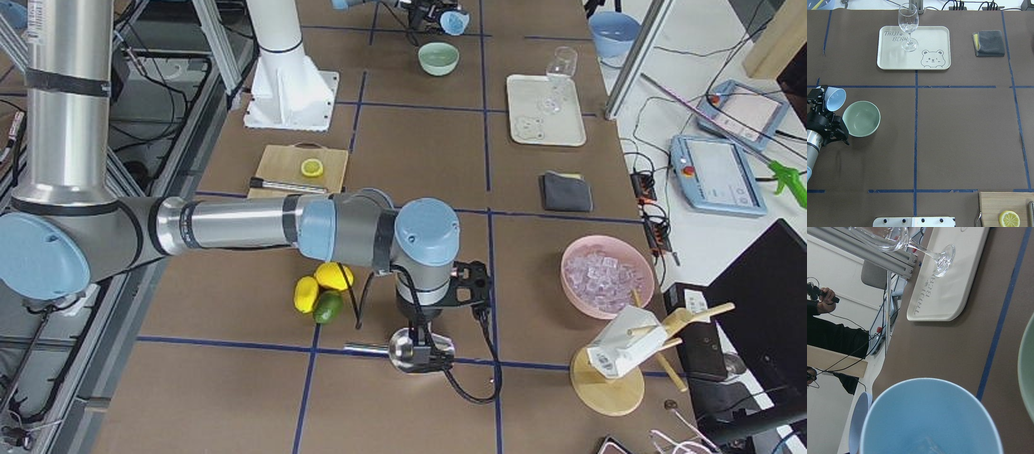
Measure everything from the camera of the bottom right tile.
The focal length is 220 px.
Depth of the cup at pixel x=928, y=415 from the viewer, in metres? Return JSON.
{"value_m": 0.187}
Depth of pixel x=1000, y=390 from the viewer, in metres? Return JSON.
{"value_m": 0.244}
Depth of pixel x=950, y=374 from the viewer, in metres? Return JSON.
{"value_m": 0.331}
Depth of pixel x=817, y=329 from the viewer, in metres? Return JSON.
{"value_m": 1.467}
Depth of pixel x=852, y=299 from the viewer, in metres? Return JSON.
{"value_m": 2.398}
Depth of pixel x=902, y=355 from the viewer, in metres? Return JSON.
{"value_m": 0.519}
